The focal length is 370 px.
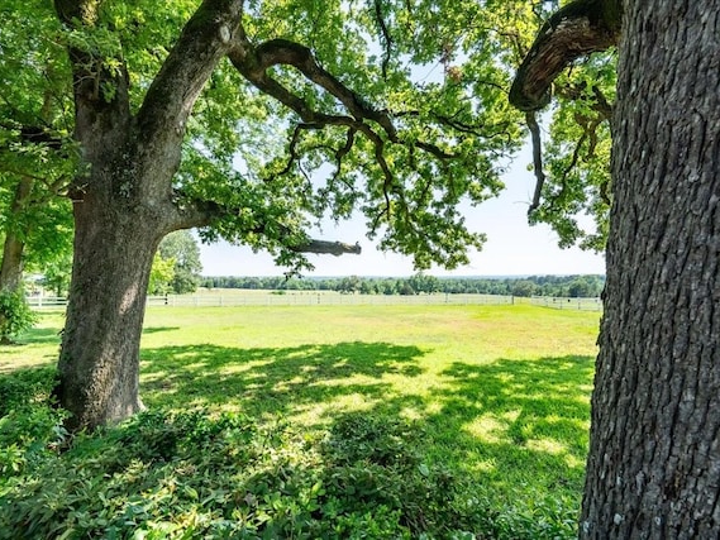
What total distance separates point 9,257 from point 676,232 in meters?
14.0

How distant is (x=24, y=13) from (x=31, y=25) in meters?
1.19

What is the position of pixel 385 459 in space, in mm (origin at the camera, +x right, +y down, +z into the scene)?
(145, 1123, 2191)

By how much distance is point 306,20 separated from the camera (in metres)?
6.16

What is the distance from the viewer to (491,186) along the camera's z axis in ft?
28.2

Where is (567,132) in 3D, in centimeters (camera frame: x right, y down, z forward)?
(433, -289, 792)

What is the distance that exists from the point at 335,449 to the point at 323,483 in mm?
419

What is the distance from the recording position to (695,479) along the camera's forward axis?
1.08 metres

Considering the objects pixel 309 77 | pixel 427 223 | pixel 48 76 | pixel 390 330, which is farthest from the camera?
pixel 390 330

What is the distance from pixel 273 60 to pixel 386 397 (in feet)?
17.3

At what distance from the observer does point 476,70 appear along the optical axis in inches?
223

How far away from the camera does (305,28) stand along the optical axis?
630 cm

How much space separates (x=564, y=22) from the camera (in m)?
2.11

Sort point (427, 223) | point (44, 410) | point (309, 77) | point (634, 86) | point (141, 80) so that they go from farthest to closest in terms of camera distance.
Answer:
point (427, 223), point (141, 80), point (309, 77), point (44, 410), point (634, 86)

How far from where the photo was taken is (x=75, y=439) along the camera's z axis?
2721 millimetres

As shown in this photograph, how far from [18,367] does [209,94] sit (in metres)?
6.81

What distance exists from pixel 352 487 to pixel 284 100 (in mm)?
5488

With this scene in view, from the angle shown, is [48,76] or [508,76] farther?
[508,76]

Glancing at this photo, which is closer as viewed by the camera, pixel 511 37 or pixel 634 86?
pixel 634 86

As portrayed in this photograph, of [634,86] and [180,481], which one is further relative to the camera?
[180,481]

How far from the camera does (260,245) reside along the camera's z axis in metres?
5.55

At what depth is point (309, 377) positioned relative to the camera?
7.26 metres

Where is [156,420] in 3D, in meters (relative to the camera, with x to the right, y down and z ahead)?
(-1.55, 1.15, 2.75)
